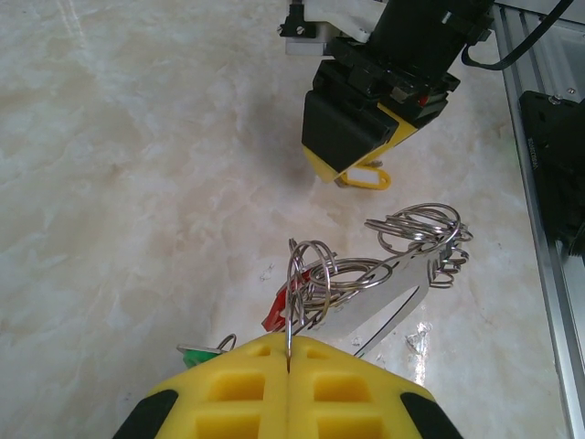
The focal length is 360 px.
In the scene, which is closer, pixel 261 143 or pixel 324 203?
pixel 324 203

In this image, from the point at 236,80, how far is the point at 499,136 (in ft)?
0.93

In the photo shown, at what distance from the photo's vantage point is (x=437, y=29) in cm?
20.7

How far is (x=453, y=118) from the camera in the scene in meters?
0.38

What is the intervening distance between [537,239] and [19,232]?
416 millimetres

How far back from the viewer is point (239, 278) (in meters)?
0.26

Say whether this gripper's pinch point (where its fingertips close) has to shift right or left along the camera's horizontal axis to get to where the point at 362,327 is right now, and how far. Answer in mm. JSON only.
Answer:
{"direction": "right", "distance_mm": 52}

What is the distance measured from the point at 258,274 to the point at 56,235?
14.9cm

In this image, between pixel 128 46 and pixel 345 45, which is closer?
pixel 345 45

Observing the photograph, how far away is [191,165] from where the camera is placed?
1.008ft

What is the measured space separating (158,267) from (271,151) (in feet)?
0.47

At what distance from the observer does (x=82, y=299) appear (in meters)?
0.24

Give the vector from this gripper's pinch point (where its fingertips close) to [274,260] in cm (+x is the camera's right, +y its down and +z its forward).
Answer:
(-1.0, -0.6, 17.6)

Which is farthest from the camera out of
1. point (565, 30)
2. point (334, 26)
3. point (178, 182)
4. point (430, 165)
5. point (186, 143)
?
point (565, 30)

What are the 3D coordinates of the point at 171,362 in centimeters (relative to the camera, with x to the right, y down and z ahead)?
(-7.2, 8.8, 22.4)

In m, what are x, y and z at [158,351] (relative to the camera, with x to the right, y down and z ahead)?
(-0.081, 0.082, 0.226)

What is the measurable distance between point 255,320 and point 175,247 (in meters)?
0.08

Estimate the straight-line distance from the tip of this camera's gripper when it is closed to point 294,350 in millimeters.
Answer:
14

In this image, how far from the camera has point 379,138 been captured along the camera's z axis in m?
0.23

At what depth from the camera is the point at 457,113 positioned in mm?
388

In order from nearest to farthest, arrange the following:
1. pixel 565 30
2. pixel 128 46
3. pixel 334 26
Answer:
pixel 334 26 < pixel 128 46 < pixel 565 30

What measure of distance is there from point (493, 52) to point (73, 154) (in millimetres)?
505

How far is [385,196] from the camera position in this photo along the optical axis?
0.32 meters

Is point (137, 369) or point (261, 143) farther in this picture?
point (261, 143)

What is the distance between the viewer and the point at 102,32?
1.274 ft

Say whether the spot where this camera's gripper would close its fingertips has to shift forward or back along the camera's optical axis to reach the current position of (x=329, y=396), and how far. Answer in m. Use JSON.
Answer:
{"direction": "back", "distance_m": 0.020}

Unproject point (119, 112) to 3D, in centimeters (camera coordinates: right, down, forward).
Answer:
(-15.4, -10.1, 32.9)
